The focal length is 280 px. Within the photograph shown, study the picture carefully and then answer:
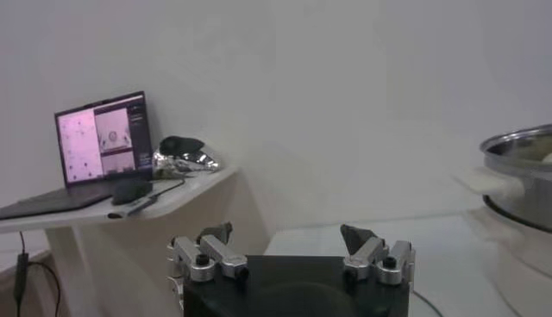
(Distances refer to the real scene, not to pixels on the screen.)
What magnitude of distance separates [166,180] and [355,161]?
49.1 centimetres

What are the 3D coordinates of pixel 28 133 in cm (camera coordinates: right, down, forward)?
(-89.5, -9.3, 101.0)

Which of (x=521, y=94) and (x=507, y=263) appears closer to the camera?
(x=507, y=263)

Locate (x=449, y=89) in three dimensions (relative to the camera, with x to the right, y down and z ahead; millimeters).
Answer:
(385, -158, 628)

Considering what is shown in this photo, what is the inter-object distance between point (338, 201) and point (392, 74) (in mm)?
337

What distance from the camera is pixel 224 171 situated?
28.99 inches

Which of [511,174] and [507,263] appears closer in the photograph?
[511,174]

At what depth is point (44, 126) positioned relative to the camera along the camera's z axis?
98.3cm

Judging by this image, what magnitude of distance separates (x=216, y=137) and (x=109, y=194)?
0.303 metres

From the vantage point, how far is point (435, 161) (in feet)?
2.187

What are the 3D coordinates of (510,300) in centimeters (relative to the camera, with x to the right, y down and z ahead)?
(30.8, 18.5, 37.2)

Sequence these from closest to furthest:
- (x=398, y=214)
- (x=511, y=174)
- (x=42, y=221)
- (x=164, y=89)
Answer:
(x=511, y=174), (x=42, y=221), (x=398, y=214), (x=164, y=89)

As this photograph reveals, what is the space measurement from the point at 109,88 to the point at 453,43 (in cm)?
94.7

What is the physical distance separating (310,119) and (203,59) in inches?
13.29

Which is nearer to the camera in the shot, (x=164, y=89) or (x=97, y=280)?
(x=164, y=89)

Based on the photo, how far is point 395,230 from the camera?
663 millimetres

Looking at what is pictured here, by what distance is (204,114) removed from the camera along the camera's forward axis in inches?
31.74

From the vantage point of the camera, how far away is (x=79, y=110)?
2.989ft

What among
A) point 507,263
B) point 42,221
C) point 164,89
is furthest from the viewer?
point 164,89

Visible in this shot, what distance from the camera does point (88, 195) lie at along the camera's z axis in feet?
2.313

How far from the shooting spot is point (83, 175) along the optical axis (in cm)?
91.7

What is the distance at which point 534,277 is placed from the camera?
0.322 m

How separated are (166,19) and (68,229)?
0.747 m
